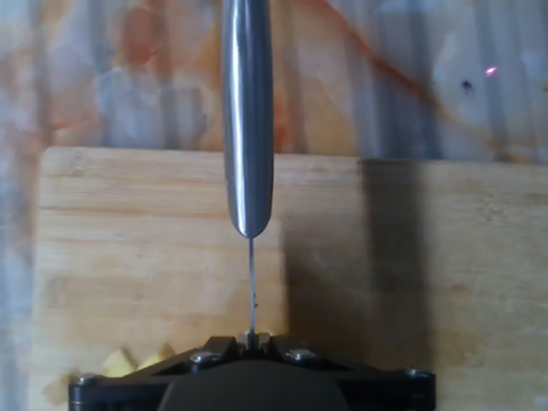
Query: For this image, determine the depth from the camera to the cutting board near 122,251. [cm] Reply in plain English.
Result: Relative to the camera, the cutting board near 122,251 sits at a depth of 29.9 cm.
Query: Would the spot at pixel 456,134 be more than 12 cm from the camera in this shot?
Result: yes
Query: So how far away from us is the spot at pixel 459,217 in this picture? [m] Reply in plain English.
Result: The estimated depth of the spot at pixel 459,217 from the camera is 0.293 m.
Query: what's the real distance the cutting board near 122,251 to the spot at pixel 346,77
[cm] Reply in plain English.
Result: A string stretched from the cutting board near 122,251 to the spot at pixel 346,77 would measure 17.0 cm.
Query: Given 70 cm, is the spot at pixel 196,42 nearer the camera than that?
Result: yes
